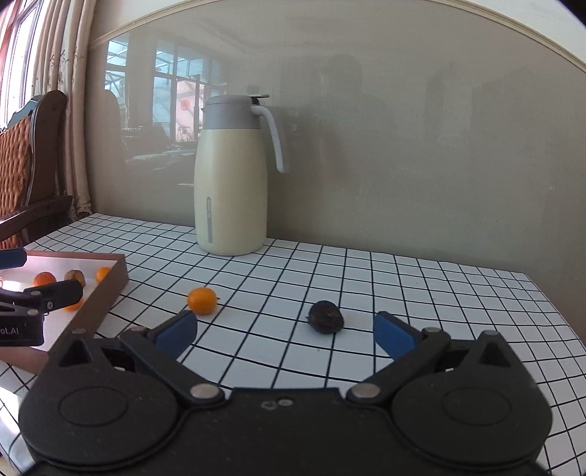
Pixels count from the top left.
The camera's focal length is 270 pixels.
greater camera distance (the surface at column 97, row 246, the surface at column 150, row 285): the surface at column 97, row 246
estimated depth of the surface at column 318, row 150: 19.8 inches
more distant of the surface at column 474, row 216 / the surface at column 84, row 400: the surface at column 474, row 216
camera depth of the surface at column 168, row 86: 20.5 inches
depth reading for the surface at column 280, row 167: 16.6 inches
the surface at column 280, row 167 to the surface at column 474, row 216 straight line: 15.8 inches
true distance the surface at column 150, row 285 to the surface at column 97, row 246: 9.0 inches
distance the surface at column 168, row 86 to the surface at column 84, row 400: 26.8 inches
